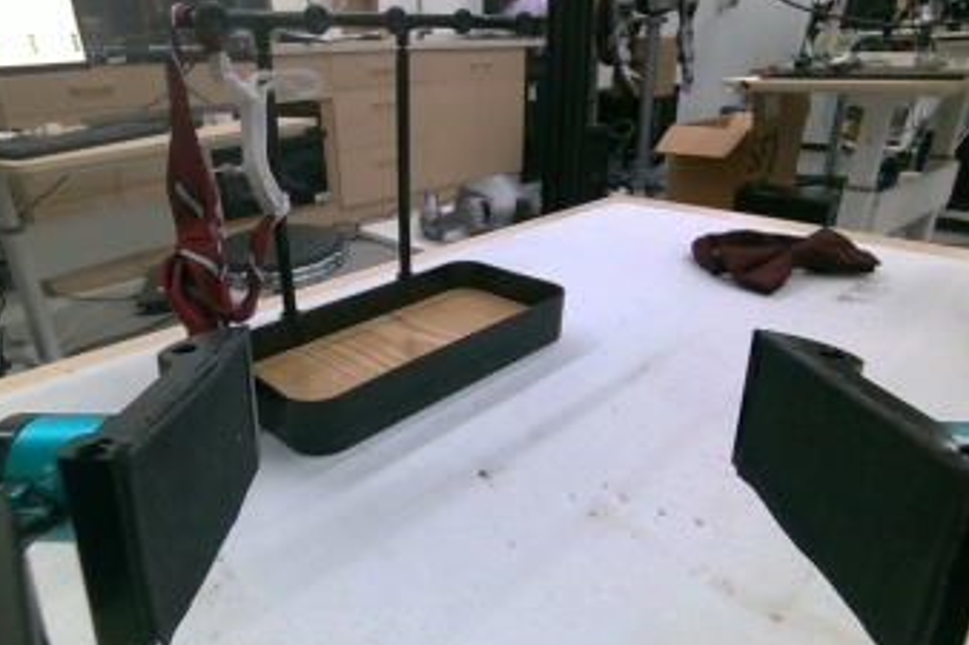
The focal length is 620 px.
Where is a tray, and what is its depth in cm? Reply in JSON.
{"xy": [374, 354], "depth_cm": 37.0}
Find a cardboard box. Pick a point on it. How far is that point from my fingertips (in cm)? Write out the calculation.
Where the fingertips would meet: at (489, 373), depth: about 11.4 cm
Cardboard box: at (732, 150), depth: about 207.3 cm
Forward = object depth - fingertip depth = 207.3 - 11.4 = 195.9 cm
Right of the fingertips: about 98.2 cm
Down from the fingertips: about -61.8 cm
Straight-line distance = sqrt(forward^2 + right^2 + down^2) = sqrt(195.9^2 + 98.2^2 + (-61.8)^2) = 227.7 cm
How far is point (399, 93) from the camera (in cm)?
37.8
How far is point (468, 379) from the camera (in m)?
0.347
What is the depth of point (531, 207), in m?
2.655
